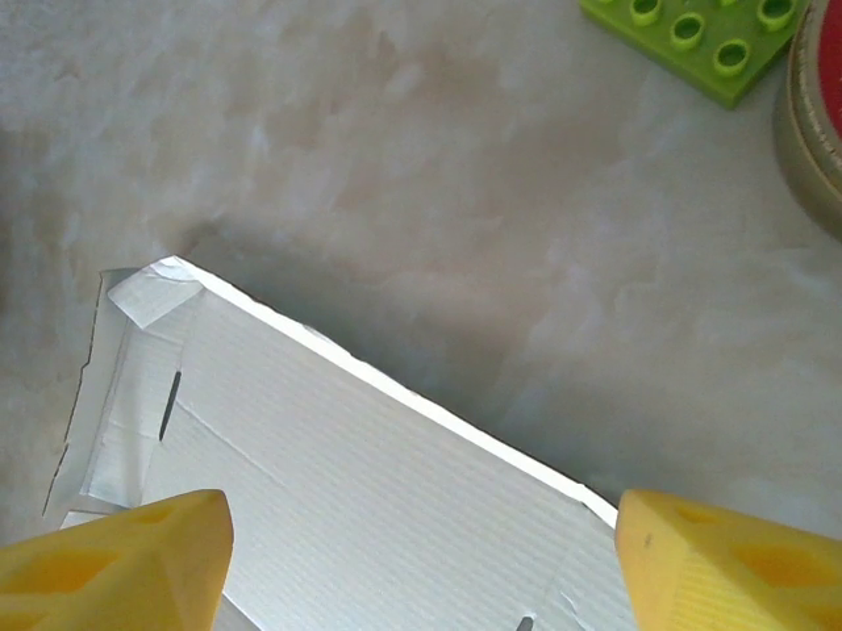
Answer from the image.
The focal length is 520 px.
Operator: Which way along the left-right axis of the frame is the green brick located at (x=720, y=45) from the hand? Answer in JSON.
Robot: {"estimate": "right"}
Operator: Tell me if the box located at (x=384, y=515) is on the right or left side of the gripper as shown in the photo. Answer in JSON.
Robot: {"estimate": "left"}
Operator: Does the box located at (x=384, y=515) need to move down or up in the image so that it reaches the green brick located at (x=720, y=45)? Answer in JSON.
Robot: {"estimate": "up"}
